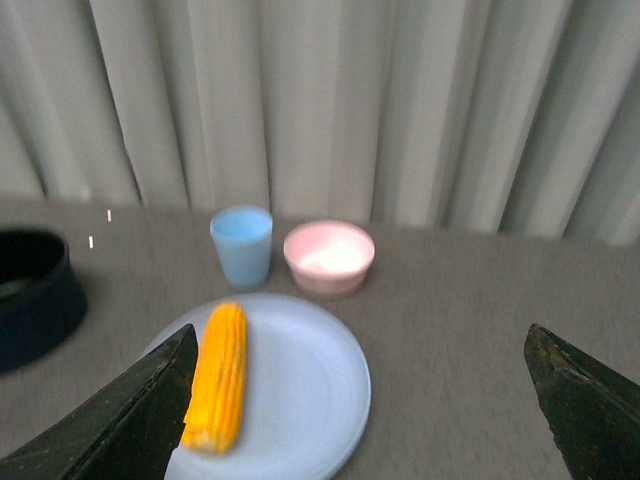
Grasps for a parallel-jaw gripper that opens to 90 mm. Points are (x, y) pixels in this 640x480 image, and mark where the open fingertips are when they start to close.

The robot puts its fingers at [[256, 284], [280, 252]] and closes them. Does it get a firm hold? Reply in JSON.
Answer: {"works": false, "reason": "slips"}

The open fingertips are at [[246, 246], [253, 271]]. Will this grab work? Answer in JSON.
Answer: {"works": true}

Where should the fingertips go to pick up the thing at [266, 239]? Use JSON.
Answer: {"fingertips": [[211, 261], [280, 247]]}

